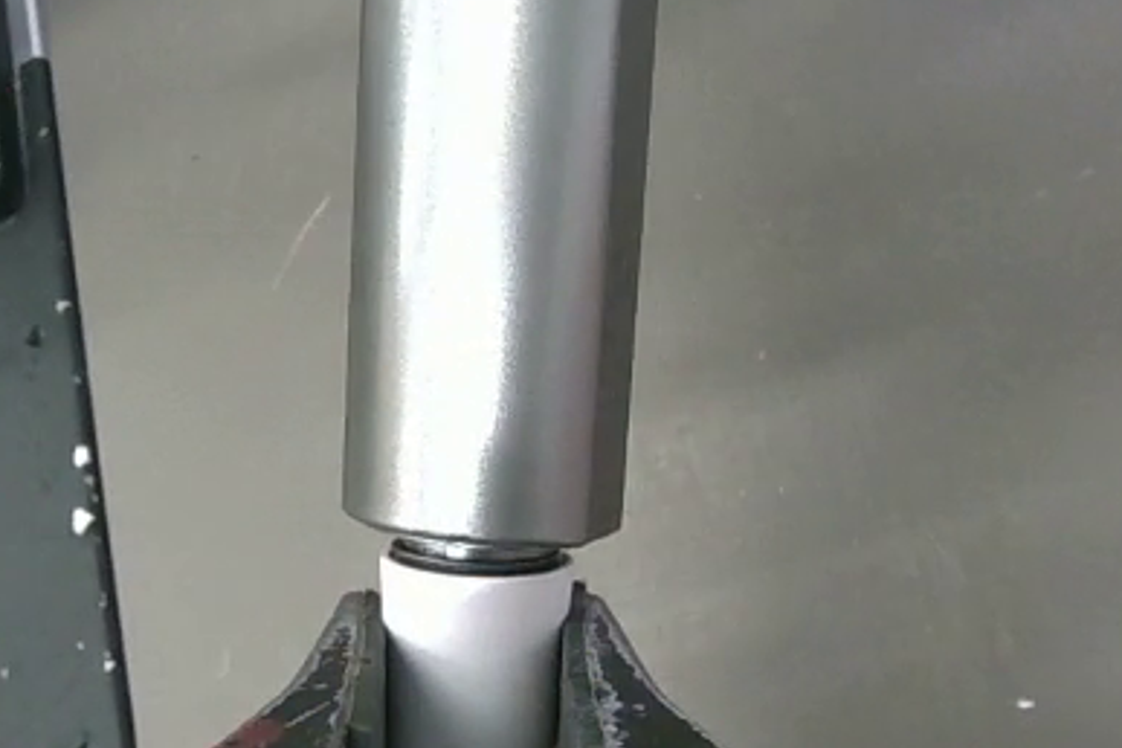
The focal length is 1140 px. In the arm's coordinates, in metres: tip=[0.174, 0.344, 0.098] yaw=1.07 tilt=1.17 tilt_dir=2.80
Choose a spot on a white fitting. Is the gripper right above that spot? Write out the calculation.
White fitting: pixel (474, 639)
Spot straight below the gripper: (487, 627)
Offset right in the picture: about 0.008 m
Offset up in the picture: about -0.004 m
Picture right, in the arm's axes = (cos(yaw), sin(yaw)) = (cos(1.07), sin(1.07)) = (0.480, 0.877)
Picture up, in the arm's axes = (-sin(yaw), cos(yaw)) = (-0.877, 0.480)
Move = offset right * picture right + offset up * picture up = 0.008 * (0.480, 0.877) + (-0.004) * (-0.877, 0.480) = (0.007, 0.005) m
Target = tip + move = (0.174, 0.344) + (0.007, 0.005) = (0.181, 0.349) m
Distance to move = sqrt(0.007^2 + 0.005^2) = 0.009 m
Lined up (within 0.02 m)? 0.009 < 0.02, so yes
